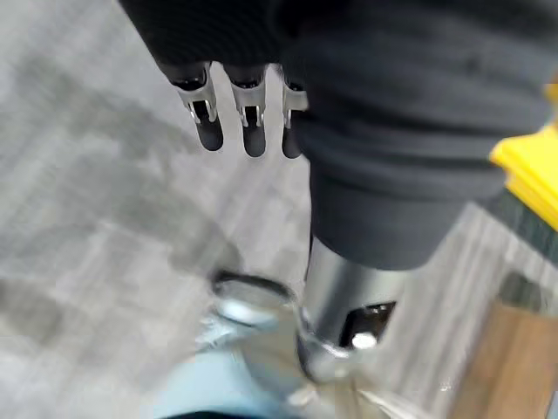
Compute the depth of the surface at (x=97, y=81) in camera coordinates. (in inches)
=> 18.6
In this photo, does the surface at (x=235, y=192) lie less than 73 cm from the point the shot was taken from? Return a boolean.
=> true
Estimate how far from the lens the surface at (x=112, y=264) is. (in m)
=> 0.479
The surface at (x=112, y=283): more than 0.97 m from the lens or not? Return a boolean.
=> false
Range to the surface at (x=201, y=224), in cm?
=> 52.2
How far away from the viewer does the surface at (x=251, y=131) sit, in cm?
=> 17.8
